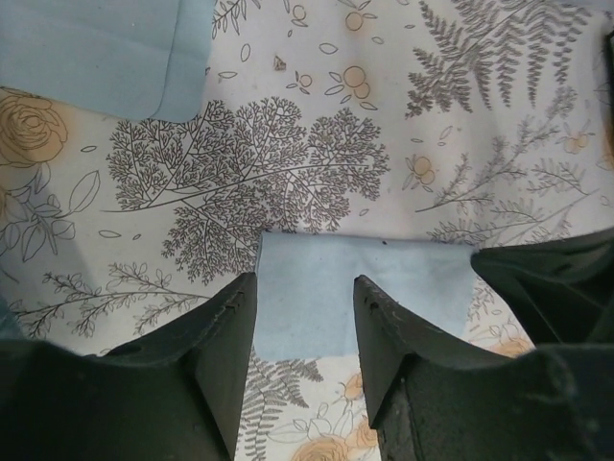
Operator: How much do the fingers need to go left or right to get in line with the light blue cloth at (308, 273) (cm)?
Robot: Estimate: 0.2 centimetres to the right.
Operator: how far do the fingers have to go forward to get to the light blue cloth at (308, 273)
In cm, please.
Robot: About 3.2 centimetres, forward only.
